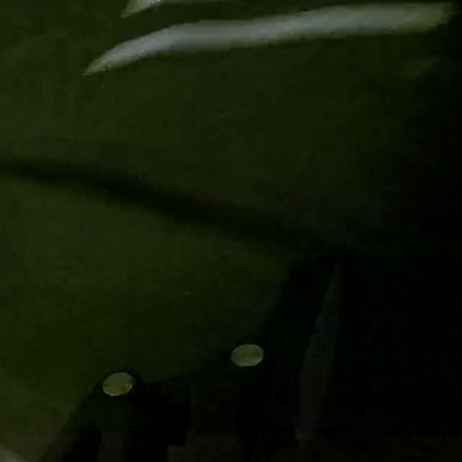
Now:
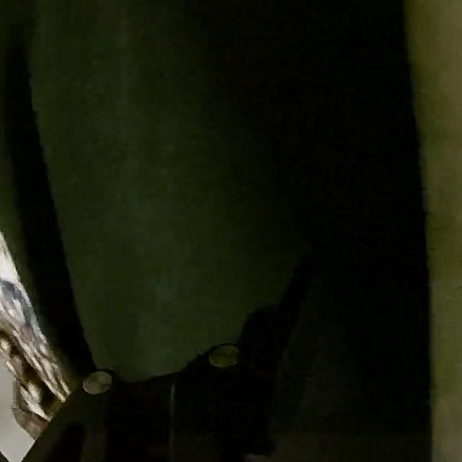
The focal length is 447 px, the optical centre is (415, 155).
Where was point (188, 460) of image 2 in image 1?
on the gripper
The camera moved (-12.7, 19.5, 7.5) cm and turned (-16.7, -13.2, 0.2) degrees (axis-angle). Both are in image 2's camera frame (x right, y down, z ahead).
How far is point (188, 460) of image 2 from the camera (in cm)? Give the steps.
In image 1: it moves with the camera, so can't triangulate
Depth by eye ≈ 4.6 cm
